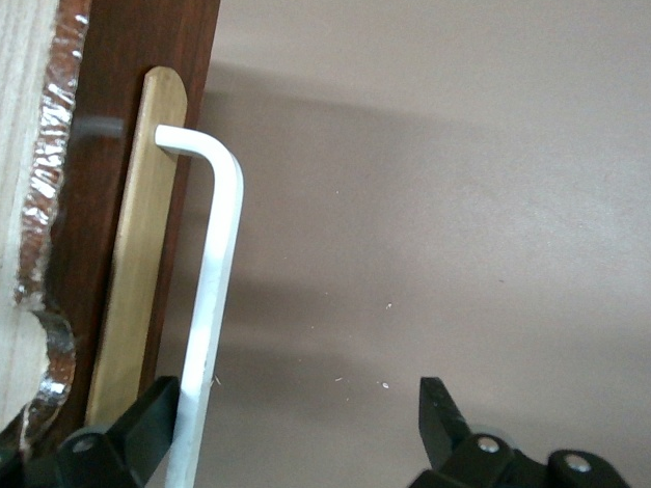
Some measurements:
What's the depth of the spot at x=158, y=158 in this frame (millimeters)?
141 mm
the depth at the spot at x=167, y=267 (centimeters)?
16 cm
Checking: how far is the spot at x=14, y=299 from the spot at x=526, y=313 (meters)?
0.27 m
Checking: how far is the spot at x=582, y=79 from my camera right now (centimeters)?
27 cm
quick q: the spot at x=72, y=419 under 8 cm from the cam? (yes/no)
no
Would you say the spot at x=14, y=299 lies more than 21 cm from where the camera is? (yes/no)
no
